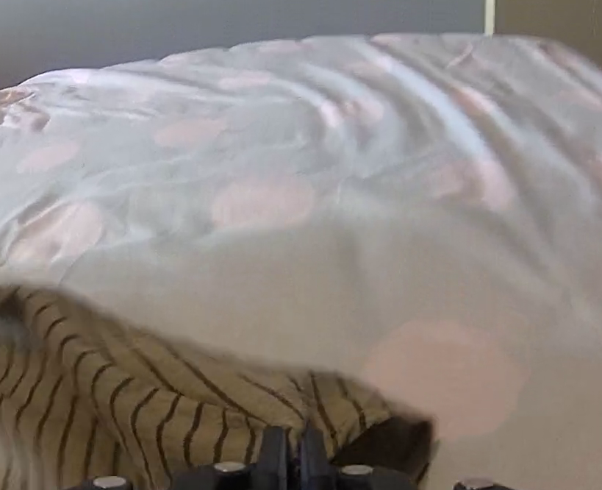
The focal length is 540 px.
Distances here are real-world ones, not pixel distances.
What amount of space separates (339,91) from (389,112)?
0.089m

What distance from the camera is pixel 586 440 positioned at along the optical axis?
0.665ft

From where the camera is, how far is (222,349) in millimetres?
268

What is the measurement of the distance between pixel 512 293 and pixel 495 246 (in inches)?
1.81

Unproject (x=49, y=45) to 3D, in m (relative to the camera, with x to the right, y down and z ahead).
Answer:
(-0.766, -0.634, 1.489)

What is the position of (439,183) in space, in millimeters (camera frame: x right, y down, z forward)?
(100, -46, 390)

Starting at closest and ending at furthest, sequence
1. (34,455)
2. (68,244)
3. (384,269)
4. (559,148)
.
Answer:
1. (34,455)
2. (384,269)
3. (68,244)
4. (559,148)

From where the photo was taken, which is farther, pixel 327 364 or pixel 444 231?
pixel 444 231

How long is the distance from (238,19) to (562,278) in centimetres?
141.8

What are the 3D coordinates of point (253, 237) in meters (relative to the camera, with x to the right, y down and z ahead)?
(-0.030, -0.005, 0.350)

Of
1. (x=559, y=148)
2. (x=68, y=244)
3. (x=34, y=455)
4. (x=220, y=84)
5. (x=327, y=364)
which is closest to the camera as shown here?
(x=34, y=455)

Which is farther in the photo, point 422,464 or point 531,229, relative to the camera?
point 531,229

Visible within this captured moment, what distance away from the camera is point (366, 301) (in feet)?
0.953

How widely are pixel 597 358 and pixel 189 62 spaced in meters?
0.701

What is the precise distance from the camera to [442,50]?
2.450ft

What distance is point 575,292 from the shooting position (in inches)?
11.13

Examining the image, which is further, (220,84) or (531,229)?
(220,84)

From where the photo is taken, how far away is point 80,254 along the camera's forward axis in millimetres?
355

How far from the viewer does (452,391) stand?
0.234 meters

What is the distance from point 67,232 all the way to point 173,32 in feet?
4.264

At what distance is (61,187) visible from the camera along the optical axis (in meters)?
0.454

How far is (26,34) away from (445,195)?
157.8 cm

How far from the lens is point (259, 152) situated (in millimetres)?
461
